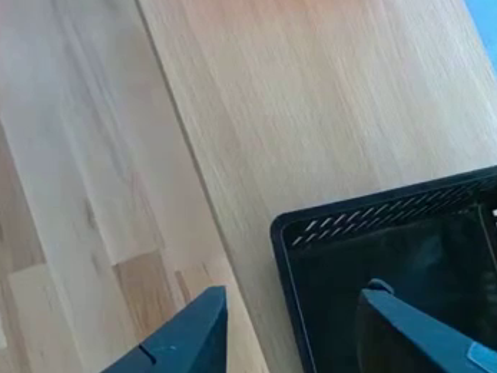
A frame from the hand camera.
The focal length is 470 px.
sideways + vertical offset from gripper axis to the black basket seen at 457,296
right by 4.3 in, down by 3.0 in
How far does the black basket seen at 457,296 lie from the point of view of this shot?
10.6 in
